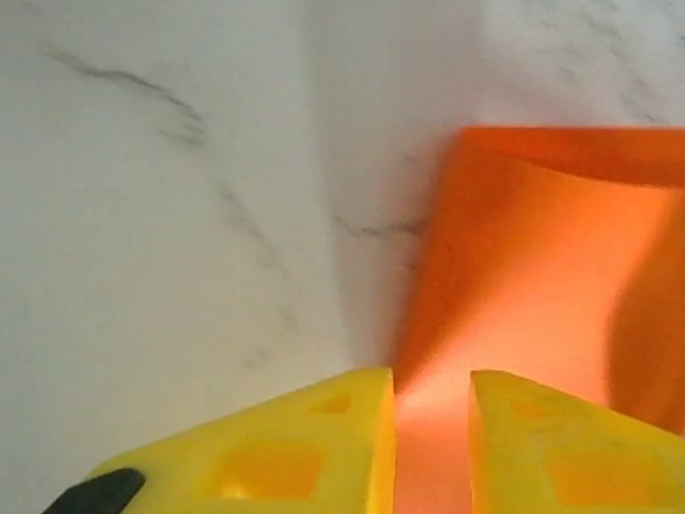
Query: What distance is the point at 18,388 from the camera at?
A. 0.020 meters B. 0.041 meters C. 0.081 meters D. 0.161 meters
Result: C
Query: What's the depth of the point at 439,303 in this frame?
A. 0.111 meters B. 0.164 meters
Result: A
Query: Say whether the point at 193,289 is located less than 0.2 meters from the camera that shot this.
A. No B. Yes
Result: B
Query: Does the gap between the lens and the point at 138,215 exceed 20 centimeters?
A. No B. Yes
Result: A
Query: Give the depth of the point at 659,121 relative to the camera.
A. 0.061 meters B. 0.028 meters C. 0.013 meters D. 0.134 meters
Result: D
